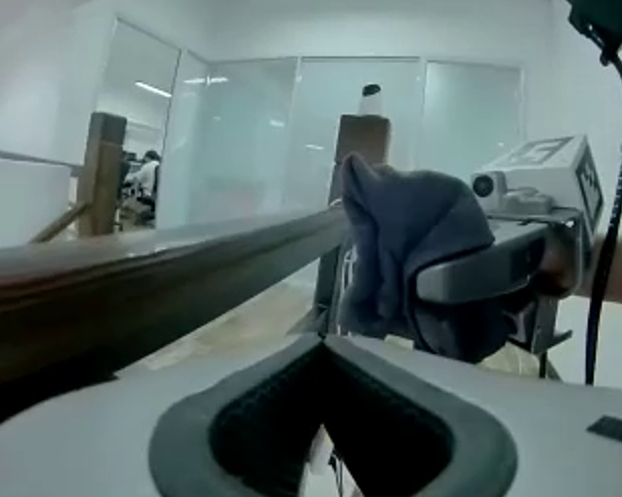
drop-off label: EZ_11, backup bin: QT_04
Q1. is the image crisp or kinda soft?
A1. soft, a bit blurry

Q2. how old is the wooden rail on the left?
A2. can't tell from a photo

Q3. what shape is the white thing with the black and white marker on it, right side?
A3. boxy, like a cube

Q4. does the spot at (604, 176) sit closer to the lens than the cloth at (405, 238) does
A4. No.

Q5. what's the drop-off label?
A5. The drop-off label is EZ_11.

